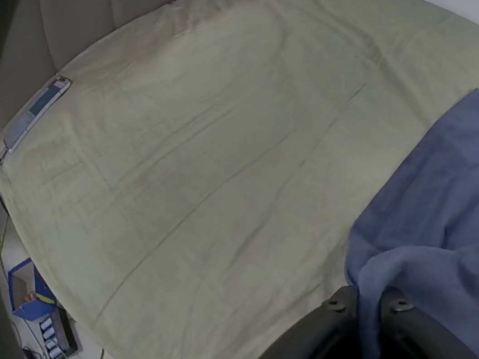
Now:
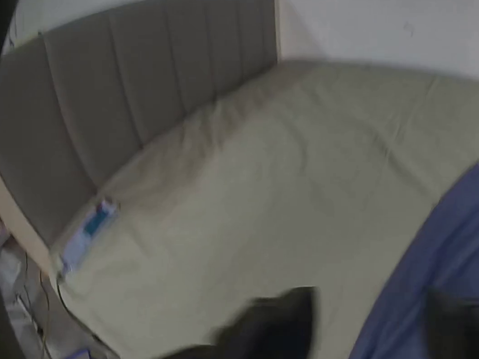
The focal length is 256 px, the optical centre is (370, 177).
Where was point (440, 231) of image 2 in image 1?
[424, 150]
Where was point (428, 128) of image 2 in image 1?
[431, 51]
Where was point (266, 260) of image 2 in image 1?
[200, 140]
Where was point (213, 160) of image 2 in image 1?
[182, 38]
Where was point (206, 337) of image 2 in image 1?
[107, 226]
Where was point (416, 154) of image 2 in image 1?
[413, 68]
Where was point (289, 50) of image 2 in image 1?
out of view
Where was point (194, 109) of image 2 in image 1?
out of view
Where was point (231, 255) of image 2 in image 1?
[163, 131]
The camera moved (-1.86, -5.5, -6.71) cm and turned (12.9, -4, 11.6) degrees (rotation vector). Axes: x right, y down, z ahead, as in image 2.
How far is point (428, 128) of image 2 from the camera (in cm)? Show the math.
Same point in image 1: (431, 51)
Lens distortion: too large to triangulate
Depth ≈ 57.9 cm
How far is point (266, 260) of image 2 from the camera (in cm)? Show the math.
Same point in image 1: (200, 140)
Lens distortion: too large to triangulate
Depth ≈ 28.2 cm
